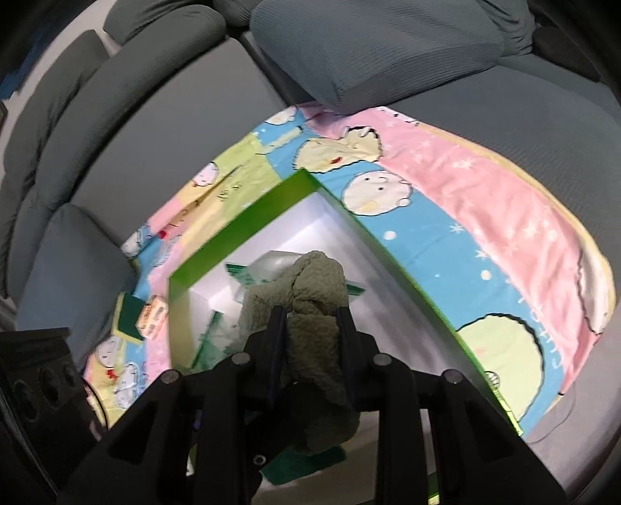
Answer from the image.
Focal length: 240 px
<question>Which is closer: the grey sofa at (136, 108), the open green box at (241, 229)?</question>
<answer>The open green box</answer>
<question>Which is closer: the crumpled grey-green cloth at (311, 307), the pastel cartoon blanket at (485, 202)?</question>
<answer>The crumpled grey-green cloth</answer>
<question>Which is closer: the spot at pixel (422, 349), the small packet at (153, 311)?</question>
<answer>The spot at pixel (422, 349)</answer>
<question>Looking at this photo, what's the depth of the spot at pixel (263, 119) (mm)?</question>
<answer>508 mm</answer>
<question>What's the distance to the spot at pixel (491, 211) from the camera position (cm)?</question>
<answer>20.1 cm</answer>
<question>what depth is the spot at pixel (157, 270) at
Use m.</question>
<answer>0.444 m</answer>
